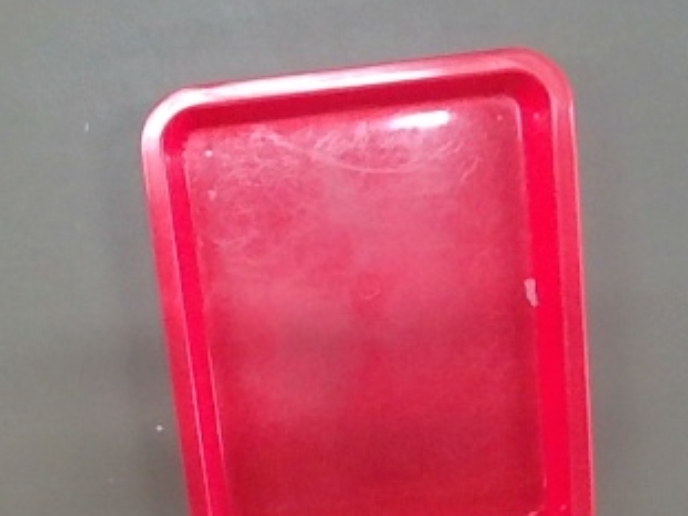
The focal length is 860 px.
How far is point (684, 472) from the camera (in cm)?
58.2
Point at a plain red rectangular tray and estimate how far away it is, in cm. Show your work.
Position in the image: (366, 229)
Opposite edges: (168, 346), (581, 300)
Size in pixels = sqrt((581 - 168)^2 + (346 - 300)^2) = 416 px
Actual size ≈ 26.2 cm
Depth = focal length * actual size / size in pixels = 860 * 26.2 / 416 = 54.2 cm
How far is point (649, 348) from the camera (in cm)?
56.8
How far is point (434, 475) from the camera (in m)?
0.58
